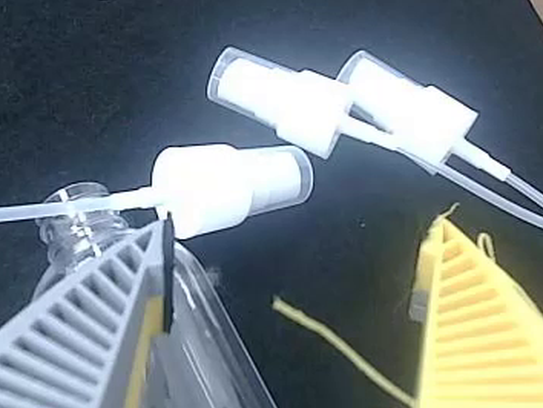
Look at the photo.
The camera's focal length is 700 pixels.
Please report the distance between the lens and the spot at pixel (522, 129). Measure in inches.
9.3 in.
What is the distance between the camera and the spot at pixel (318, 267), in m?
0.201 m.
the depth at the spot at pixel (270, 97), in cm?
19.9 cm.
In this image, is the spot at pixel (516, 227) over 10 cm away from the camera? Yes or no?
Yes.
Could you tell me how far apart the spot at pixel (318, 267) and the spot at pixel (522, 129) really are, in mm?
90 mm.
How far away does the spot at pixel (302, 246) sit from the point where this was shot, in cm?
20.4 cm.
